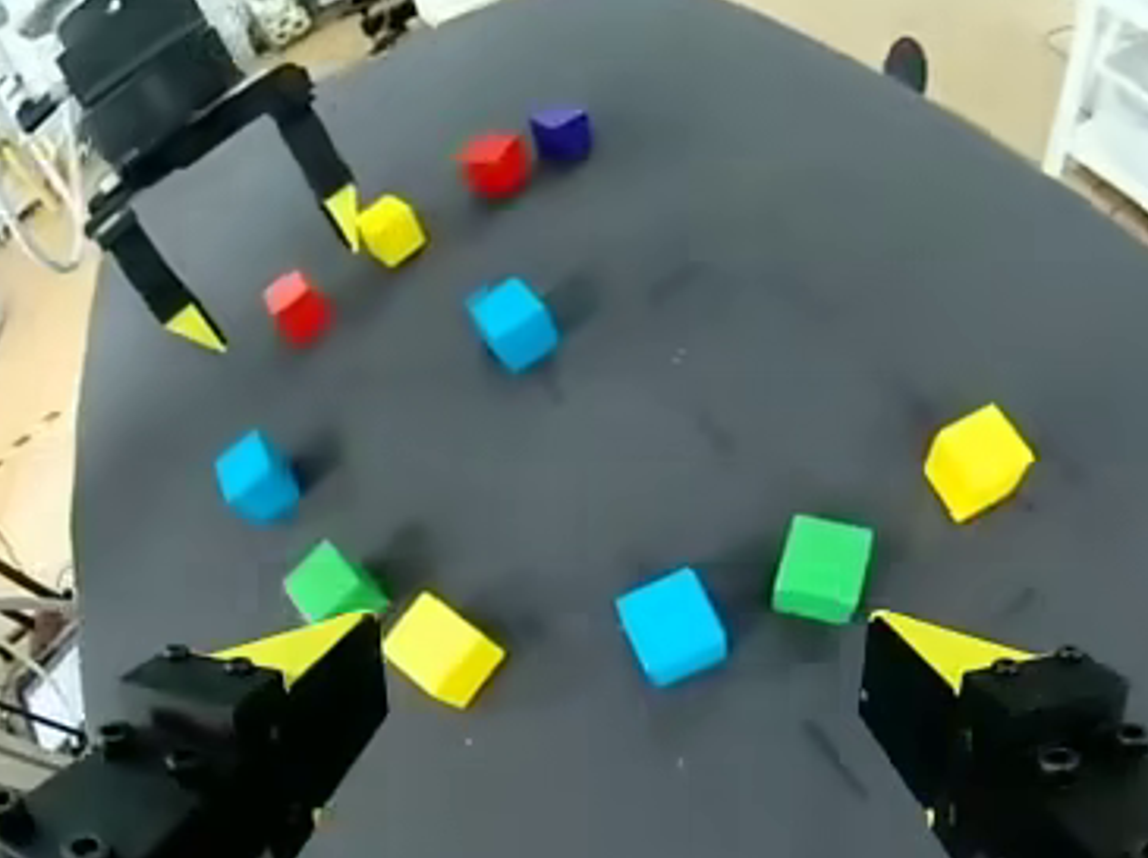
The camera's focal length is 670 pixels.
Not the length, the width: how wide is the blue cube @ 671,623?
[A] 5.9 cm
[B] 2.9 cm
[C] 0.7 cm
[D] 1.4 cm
[B] 2.9 cm

